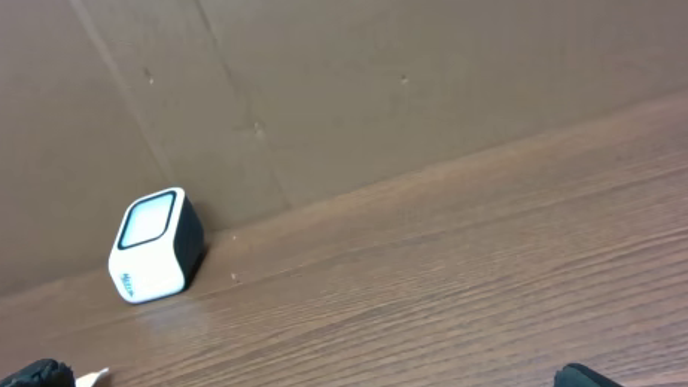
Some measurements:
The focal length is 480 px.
[INFO] distant one of the point at (37, 301), the point at (311, 34): the point at (37, 301)
[INFO] camera range to the point at (170, 347): 460 mm
[INFO] the point at (483, 372) distance to camera: 314 mm
[INFO] the point at (609, 343) or the point at (647, 165) nearer camera: the point at (609, 343)
[INFO] camera range to the point at (6, 341): 599 mm
